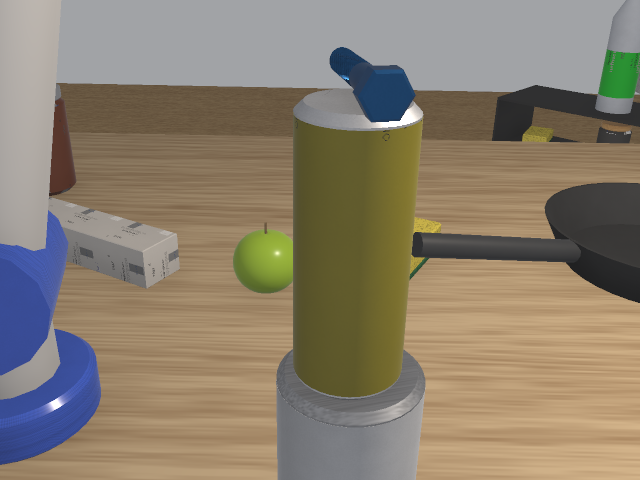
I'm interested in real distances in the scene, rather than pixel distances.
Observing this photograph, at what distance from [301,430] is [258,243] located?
0.293 meters

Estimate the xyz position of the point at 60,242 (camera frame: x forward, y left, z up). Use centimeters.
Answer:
(44.4, 17.4, -0.2)

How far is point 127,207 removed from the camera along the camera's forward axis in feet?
2.595

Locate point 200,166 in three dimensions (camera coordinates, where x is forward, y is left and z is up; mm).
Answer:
(929, 168, 103)

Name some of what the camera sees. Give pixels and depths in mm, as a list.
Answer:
- can (351,243): 267 mm

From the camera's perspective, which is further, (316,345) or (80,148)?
(80,148)

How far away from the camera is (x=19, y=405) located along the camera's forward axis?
0.412m

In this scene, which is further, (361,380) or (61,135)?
(61,135)

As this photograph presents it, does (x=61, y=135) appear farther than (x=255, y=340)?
Yes

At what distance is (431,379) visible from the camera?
0.500m

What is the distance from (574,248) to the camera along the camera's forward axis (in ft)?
2.021

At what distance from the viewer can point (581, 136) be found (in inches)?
161.22

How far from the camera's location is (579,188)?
0.753 metres

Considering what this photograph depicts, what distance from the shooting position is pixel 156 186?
856mm

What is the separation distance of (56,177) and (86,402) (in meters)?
0.446

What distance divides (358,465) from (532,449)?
0.589 feet

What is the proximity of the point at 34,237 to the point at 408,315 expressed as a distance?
1.045ft

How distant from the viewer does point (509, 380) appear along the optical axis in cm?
50.0
